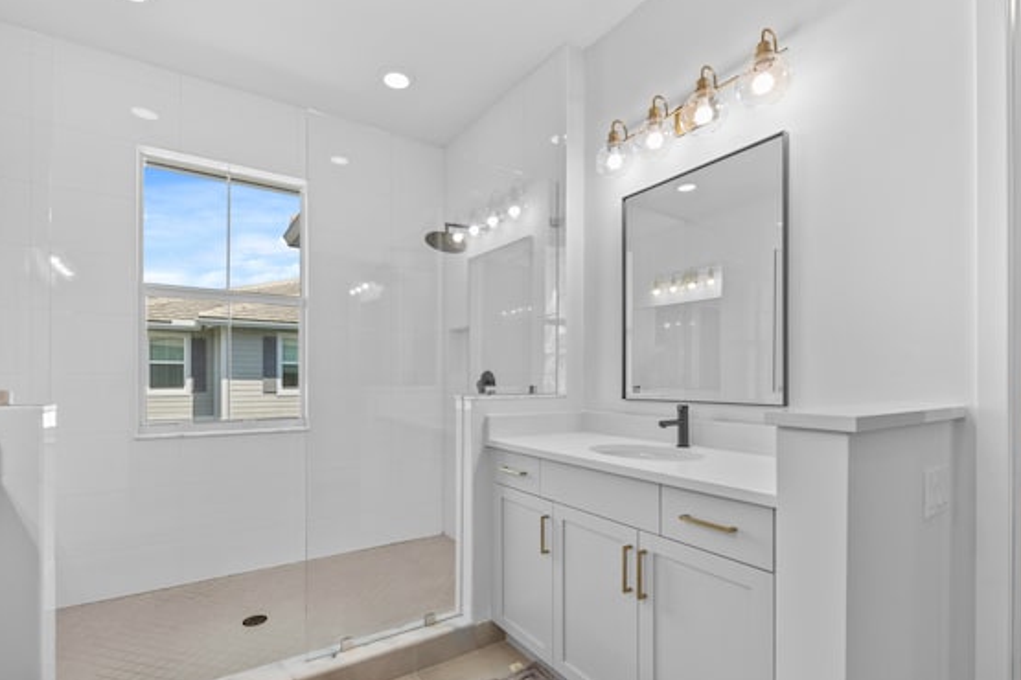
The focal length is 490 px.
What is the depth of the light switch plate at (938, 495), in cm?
119.3
